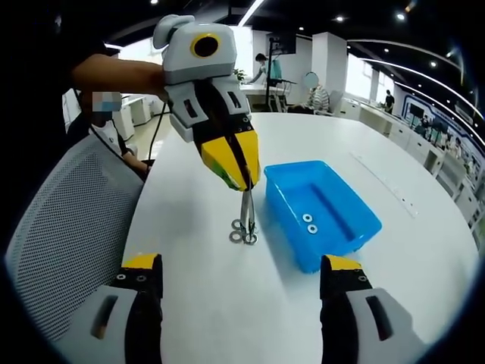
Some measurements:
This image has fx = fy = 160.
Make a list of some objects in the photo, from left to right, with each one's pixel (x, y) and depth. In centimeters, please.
1. white cabinet: [122, 119], 224.5 cm
2. metal washer: [235, 236], 20.9 cm
3. metal washer: [236, 224], 22.6 cm
4. green potted plant: [240, 75], 254.2 cm
5. metal washer: [250, 240], 20.3 cm
6. metal washer: [312, 229], 21.4 cm
7. blue plastic tray: [318, 213], 23.8 cm
8. gray mesh chair: [335, 98], 179.2 cm
9. white cabinet: [349, 109], 237.4 cm

